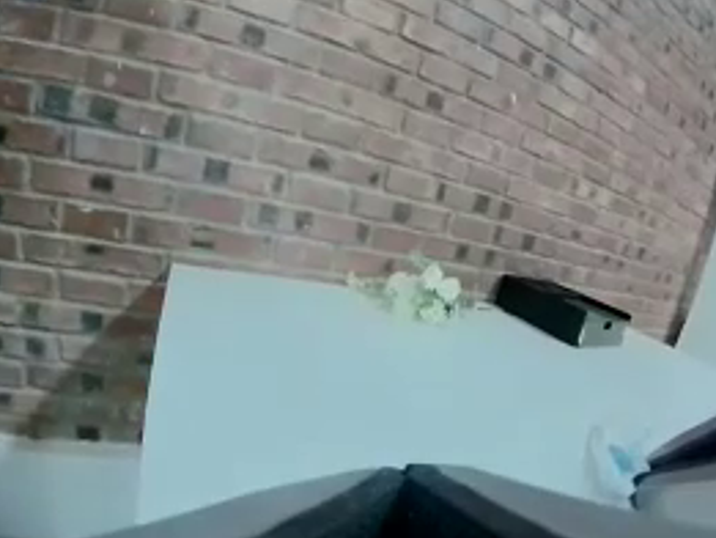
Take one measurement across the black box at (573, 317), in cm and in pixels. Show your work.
True span ≈ 31.6 cm
Opposite edges: (497, 285), (620, 338)
Span in the image = √((620 − 497)² + (338 − 285)²) = 134 px
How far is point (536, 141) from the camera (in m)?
0.955
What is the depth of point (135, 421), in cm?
68.9
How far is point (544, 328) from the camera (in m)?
0.888
